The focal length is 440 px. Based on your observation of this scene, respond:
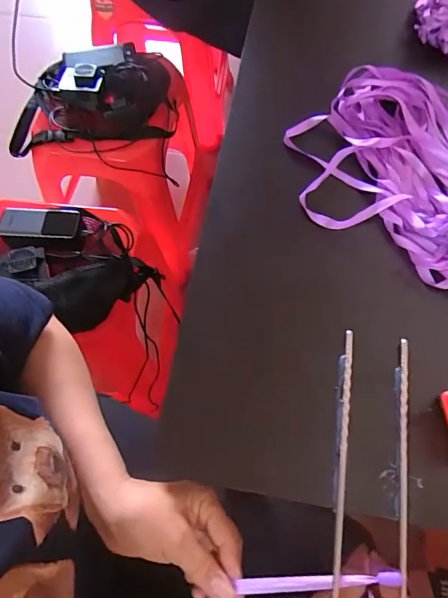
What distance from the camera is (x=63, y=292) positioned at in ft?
2.212

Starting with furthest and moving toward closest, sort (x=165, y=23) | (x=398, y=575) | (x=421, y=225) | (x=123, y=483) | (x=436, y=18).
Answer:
(x=165, y=23), (x=436, y=18), (x=421, y=225), (x=123, y=483), (x=398, y=575)

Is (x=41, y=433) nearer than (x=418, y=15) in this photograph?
Yes

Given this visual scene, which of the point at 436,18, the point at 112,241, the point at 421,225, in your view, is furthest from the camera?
the point at 112,241

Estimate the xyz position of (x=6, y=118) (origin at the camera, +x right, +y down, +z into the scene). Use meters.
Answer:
(-0.916, -0.761, 1.844)

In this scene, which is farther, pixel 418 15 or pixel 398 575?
pixel 418 15

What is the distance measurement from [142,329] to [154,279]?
10.1 centimetres

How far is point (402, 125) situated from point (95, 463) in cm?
46.8

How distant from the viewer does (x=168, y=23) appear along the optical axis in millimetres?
1092

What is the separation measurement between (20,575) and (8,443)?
0.269 feet

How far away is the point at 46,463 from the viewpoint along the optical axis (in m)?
0.330

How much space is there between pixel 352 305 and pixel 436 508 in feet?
0.607

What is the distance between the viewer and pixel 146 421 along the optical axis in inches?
20.73

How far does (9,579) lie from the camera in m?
0.286

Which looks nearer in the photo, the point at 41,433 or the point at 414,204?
the point at 41,433

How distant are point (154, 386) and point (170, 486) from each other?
52.3 centimetres

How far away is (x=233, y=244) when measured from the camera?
48.4 cm

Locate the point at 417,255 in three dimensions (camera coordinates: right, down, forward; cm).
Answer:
(19.0, -4.3, 43.6)

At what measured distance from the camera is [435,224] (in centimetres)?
42.8

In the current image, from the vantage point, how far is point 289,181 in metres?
0.494

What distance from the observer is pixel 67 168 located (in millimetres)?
911

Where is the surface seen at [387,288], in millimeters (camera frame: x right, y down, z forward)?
(161, -11, 439)

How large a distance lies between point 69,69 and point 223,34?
407 mm
